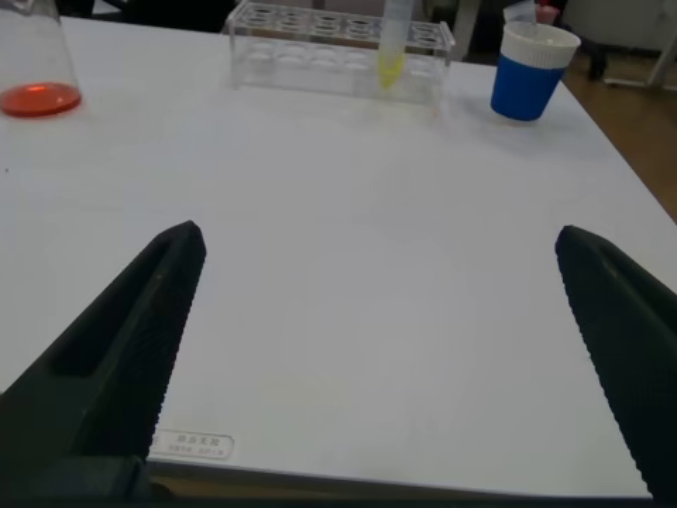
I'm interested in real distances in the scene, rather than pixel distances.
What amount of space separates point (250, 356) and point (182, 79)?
386 mm

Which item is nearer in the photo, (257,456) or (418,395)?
(257,456)

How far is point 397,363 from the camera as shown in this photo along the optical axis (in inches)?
10.50

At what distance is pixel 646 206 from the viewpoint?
40.8 centimetres

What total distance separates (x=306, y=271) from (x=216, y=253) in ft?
0.213

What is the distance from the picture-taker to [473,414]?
9.68 inches

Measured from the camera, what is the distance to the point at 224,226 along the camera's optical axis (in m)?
0.343

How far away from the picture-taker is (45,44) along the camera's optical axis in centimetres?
40.2

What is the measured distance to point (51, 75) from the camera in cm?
41.8

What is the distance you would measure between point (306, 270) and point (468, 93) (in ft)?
1.201

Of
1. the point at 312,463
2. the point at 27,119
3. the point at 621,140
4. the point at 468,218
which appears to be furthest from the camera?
the point at 621,140

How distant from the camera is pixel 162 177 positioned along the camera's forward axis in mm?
382

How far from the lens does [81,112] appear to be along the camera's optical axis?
45.1 centimetres

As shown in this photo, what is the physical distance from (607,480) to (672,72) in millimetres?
3643

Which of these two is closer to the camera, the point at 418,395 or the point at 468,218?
the point at 418,395

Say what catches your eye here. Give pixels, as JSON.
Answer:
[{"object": "beaker", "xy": [33, 57]}]

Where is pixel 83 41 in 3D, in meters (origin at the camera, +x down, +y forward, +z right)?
(-0.268, 0.581, -0.321)

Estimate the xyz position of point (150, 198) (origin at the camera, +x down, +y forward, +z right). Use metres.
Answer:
(-0.043, 0.360, -0.147)
